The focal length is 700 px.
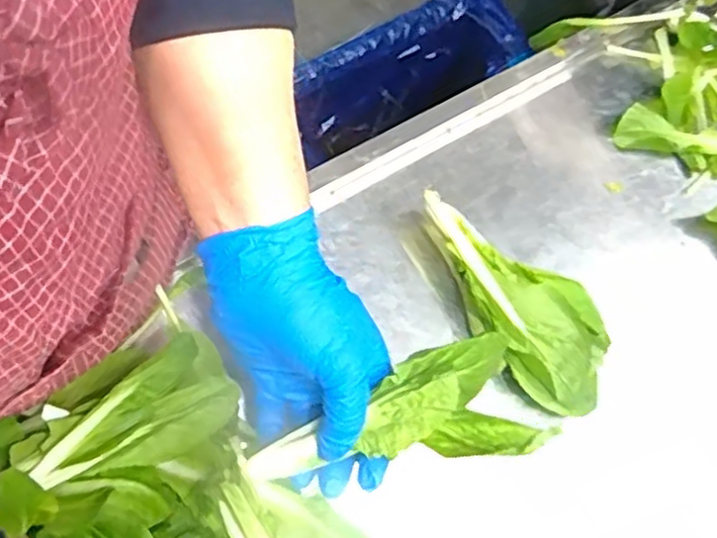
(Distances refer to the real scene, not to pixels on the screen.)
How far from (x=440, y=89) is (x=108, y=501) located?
0.79 metres

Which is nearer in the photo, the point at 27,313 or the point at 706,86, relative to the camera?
the point at 27,313

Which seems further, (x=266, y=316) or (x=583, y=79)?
(x=583, y=79)

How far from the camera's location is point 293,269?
350 mm

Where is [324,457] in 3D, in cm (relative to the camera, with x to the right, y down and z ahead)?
(-1.9, 10.1, 38.1)

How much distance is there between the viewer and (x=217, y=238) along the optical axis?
356mm

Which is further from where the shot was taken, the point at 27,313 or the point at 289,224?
the point at 289,224

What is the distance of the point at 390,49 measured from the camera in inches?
36.54

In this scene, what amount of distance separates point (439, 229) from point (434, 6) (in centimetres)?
48.5

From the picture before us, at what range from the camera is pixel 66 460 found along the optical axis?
1.376 feet

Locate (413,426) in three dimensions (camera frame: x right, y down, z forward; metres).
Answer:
(0.028, 0.083, 0.380)

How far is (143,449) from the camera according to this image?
0.44m

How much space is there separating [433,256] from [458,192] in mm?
59

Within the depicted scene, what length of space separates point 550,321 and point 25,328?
0.38 metres

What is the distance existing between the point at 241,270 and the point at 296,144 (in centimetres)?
7.2

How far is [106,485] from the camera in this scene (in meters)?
0.42

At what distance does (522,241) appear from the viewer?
605 millimetres

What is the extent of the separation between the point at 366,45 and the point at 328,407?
66.0 centimetres

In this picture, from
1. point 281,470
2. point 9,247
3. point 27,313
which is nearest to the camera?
point 9,247

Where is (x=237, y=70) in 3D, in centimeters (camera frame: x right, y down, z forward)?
(-6.0, -9.9, 33.9)

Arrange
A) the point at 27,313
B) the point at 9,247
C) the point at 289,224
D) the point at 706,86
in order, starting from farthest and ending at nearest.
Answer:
the point at 706,86 > the point at 289,224 > the point at 27,313 > the point at 9,247

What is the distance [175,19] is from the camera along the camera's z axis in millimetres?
324

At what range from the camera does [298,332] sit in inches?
13.95
